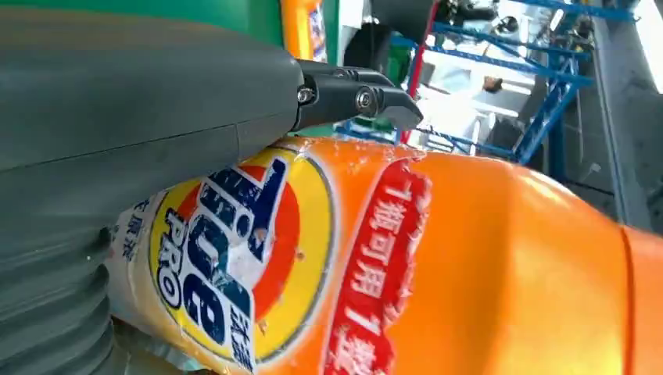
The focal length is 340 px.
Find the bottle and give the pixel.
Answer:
(407, 273)

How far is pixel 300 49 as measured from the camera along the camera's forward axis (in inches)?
21.84
